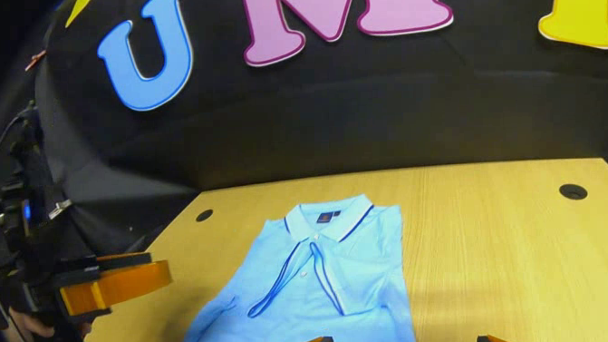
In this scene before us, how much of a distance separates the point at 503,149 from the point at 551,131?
0.370 feet

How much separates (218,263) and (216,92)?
1.279ft

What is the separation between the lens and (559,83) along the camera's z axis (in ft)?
1.133

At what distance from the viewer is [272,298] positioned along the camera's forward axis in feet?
1.270

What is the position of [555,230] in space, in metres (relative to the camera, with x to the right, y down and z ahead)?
(0.359, 0.089, 0.295)

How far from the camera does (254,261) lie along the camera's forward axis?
1.601ft

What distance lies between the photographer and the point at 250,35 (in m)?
0.485

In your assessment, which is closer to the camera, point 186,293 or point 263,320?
point 263,320

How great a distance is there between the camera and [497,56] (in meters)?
0.373

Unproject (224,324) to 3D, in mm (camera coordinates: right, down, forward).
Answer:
(-138, 242, 371)

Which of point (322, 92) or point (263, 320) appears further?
point (322, 92)

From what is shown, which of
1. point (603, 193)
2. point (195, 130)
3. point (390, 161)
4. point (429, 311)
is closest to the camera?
point (429, 311)

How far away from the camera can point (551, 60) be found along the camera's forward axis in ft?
1.077

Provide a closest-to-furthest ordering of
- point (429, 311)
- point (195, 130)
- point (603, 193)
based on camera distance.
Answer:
point (429, 311), point (603, 193), point (195, 130)

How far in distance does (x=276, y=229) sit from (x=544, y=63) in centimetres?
60.4

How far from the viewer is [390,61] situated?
0.454 meters

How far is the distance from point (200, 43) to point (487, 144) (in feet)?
2.064

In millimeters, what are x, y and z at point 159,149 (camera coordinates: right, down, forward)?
(-419, -84, 760)

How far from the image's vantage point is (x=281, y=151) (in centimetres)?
68.4

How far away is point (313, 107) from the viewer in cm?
56.9

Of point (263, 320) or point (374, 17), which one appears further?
point (374, 17)

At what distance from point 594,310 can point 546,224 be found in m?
0.186

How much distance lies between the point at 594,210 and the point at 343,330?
0.448 meters
